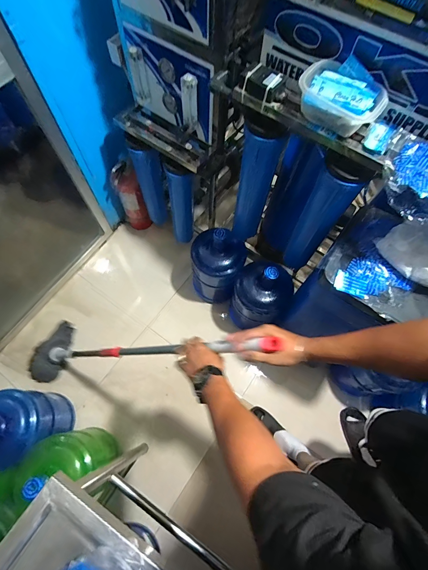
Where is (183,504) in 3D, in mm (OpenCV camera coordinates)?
(-108, 772, 1014)

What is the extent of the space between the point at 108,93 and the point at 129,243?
80.5 centimetres

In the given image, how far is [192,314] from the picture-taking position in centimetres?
156.2

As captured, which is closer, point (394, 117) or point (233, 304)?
point (394, 117)

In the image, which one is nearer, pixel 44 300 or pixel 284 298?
pixel 284 298

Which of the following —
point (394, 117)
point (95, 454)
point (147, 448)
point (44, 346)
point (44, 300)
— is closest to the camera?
point (394, 117)

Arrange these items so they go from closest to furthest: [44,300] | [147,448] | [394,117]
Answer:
[394,117]
[147,448]
[44,300]

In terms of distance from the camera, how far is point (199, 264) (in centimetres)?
127.5

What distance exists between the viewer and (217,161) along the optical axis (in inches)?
41.01

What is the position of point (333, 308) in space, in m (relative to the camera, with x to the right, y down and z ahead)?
(0.344, 0.068, 0.829)

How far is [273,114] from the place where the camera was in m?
0.70

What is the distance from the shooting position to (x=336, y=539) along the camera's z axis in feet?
0.78

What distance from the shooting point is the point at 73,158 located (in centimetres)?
118.2

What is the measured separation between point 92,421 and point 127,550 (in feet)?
3.00

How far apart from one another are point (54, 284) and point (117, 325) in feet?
1.43

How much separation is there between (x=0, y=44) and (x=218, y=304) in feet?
3.93

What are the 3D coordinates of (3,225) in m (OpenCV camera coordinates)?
(-1.196, -0.339, 1.637)

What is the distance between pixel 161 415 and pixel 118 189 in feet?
3.56

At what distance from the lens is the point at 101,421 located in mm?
1283

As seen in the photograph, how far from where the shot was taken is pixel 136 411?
131.6cm

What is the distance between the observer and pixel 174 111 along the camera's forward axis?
1.01 m

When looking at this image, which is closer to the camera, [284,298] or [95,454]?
[95,454]

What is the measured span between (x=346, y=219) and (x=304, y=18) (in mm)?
1165
